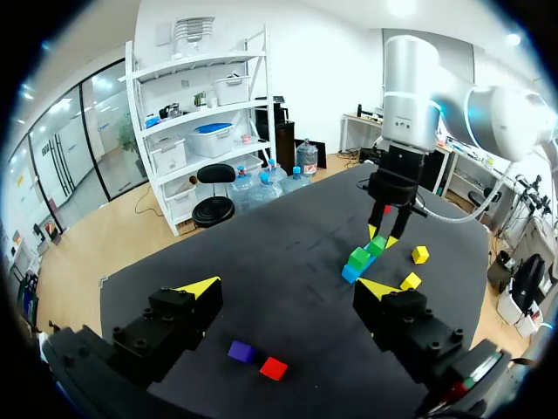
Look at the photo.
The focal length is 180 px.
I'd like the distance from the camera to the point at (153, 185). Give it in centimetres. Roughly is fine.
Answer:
113 centimetres
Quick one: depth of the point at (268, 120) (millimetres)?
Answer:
1482 millimetres
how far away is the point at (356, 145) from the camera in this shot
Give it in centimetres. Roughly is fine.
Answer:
295 centimetres
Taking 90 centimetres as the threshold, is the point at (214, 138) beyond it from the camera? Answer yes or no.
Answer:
Yes
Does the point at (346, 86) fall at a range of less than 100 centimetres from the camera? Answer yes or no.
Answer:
No
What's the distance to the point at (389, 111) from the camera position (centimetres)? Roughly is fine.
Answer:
21 centimetres
